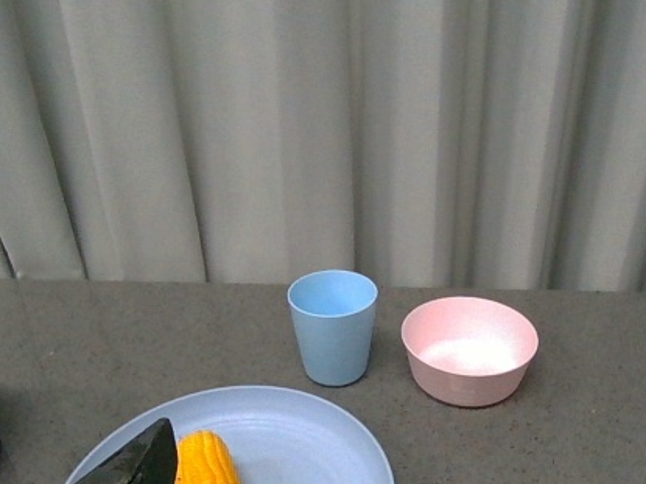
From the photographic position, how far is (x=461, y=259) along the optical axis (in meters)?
0.721

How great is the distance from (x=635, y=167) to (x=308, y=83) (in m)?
0.345

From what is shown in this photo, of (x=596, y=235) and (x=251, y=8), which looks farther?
(x=596, y=235)

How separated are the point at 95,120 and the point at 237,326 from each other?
246mm

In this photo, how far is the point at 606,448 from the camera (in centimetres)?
45.9

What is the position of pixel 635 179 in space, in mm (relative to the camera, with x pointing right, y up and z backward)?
(328, 66, -632)

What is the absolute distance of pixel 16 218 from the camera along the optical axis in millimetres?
705

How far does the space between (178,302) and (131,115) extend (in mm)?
200

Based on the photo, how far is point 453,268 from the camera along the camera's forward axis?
721mm

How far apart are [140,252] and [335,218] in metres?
0.225

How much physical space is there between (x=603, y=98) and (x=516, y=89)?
9.2 cm

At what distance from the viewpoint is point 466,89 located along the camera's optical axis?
0.632 meters

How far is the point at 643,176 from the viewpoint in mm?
629

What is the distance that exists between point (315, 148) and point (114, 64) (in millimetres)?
204

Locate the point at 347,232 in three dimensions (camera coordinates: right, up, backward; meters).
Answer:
(0.029, 0.009, -0.692)

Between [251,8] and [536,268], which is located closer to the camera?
[251,8]

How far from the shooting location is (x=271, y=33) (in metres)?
0.594

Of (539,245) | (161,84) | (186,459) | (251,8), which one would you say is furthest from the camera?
(539,245)

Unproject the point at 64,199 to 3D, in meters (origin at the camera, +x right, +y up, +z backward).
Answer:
(-0.289, 0.046, -0.724)

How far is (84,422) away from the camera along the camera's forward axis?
1.715 ft

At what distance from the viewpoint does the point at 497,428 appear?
0.486m

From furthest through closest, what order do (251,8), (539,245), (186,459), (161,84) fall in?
(539,245) → (161,84) → (251,8) → (186,459)

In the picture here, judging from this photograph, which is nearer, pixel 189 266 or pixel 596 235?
pixel 596 235
